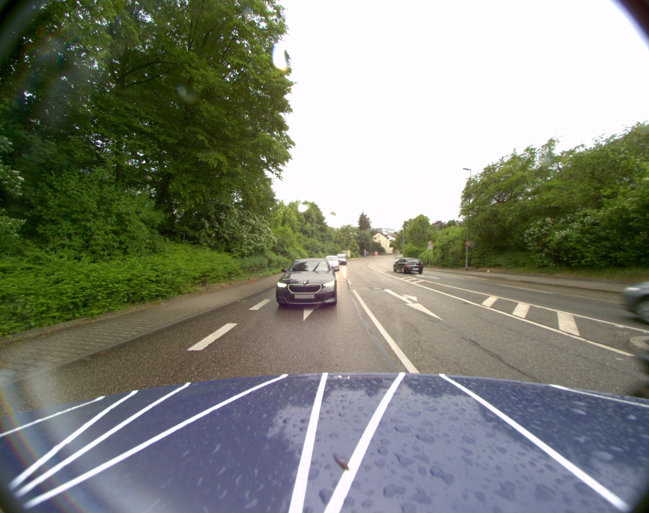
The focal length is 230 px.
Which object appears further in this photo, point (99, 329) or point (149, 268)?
point (149, 268)

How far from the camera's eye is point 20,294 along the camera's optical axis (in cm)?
423

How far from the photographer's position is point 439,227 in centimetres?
5455

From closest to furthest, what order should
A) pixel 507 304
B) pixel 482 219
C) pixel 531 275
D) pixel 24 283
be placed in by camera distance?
pixel 24 283, pixel 507 304, pixel 531 275, pixel 482 219

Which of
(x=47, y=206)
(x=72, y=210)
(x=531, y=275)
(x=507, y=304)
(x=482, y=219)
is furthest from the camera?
(x=482, y=219)

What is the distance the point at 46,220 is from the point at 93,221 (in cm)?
83

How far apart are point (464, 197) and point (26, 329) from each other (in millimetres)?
26127

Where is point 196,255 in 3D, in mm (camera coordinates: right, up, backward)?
(-5717, 143, -10117)

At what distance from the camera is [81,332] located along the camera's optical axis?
4.93m

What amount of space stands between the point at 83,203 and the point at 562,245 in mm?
21564

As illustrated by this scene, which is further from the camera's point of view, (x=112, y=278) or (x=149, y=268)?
(x=149, y=268)

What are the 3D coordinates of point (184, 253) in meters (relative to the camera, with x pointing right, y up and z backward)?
(-6.17, 0.25, -9.94)

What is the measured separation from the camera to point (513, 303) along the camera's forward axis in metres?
7.80

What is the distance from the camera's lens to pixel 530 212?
51.2 ft

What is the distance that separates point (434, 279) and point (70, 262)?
57.5 ft

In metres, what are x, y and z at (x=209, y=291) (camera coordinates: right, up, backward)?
(-4.65, -1.28, -9.13)

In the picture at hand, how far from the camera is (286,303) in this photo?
21.6ft

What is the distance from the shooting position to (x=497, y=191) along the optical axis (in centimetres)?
1788

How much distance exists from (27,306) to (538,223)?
22.7m

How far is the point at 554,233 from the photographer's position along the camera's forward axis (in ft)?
43.9

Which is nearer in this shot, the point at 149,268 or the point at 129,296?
the point at 129,296

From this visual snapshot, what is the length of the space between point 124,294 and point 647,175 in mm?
20599

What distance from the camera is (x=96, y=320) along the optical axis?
212 inches
